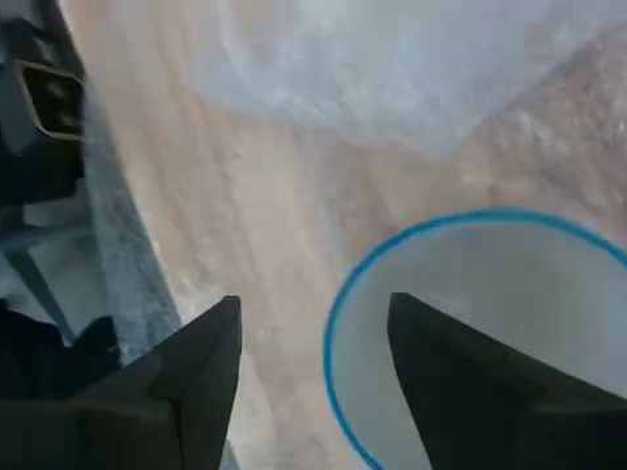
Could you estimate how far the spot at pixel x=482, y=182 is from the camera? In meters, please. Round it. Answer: 0.21
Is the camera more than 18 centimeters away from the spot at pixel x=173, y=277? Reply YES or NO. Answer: YES
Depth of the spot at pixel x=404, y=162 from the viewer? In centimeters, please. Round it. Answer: 21
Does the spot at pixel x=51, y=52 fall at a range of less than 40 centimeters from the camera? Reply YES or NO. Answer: YES
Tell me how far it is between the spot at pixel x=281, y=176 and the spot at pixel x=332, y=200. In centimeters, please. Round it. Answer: 3
